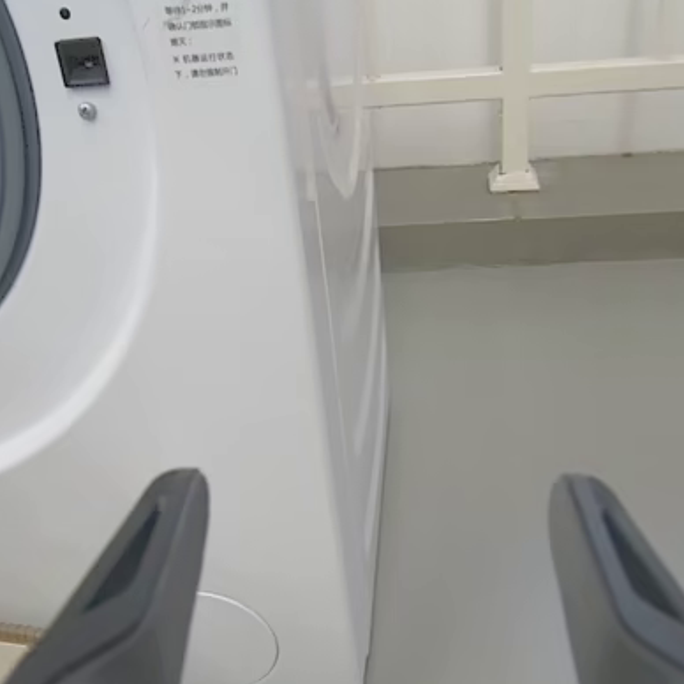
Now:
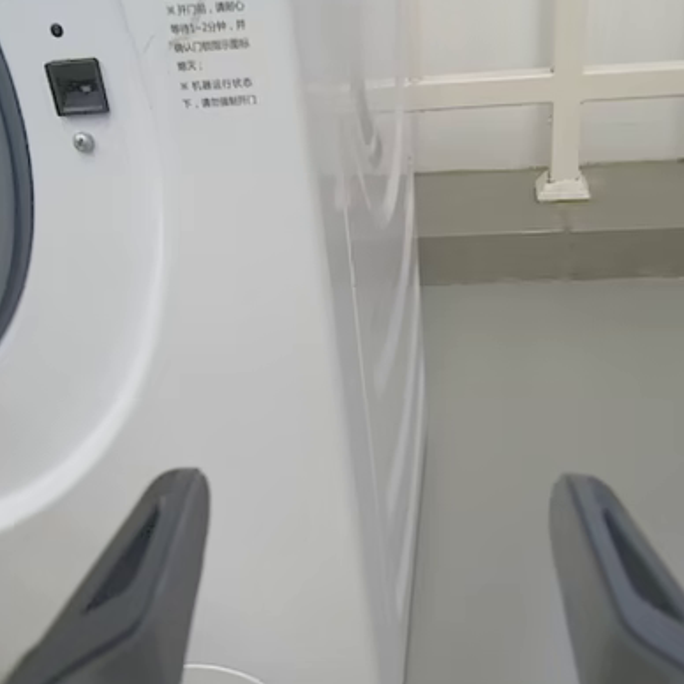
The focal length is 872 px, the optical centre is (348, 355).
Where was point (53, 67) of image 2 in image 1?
[61, 45]
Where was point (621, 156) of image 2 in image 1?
[569, 151]
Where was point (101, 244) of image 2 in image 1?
[100, 202]
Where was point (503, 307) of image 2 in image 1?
[461, 290]
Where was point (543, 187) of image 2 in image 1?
[495, 179]
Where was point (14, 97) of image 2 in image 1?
[26, 71]
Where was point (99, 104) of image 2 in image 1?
[101, 77]
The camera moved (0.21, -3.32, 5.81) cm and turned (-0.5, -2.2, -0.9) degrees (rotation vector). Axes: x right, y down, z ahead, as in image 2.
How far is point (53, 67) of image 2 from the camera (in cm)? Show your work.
Same point in image 1: (61, 45)
Lens distortion: small
With the camera's turn undone = (61, 45) rotated by (0.5, 2.2, 0.9) degrees = (102, 36)
Parallax in x = 102 - 53 = 49 px
Pixels from centre = 102 - 348 = -246 px
Depth = (focal length × move right - pixels from centre × move ahead) / parallax = (872 × 0.21 - (-246) × 5.81) / 49 = (183.12 - (-1429.26)) / 49 = 1612.38 / 49 = 32.9 cm
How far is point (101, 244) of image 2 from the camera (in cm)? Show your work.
Same point in image 1: (100, 202)
Lens distortion: small
With the camera's turn undone = (100, 202) rotated by (0.5, 2.2, 0.9) degrees = (138, 192)
Parallax in y = 192 - 244 = -52 px
Pixels from centre = 192 - 355 = -163 px
Depth = (focal length × move down - pixels from centre × move ahead) / parallax = (872 × (-3.32) - (-163) × 5.81) / (-52) = (-2895.04 - (-947.03)) / (-52) = -1948.01 / (-52) = 37.5 cm
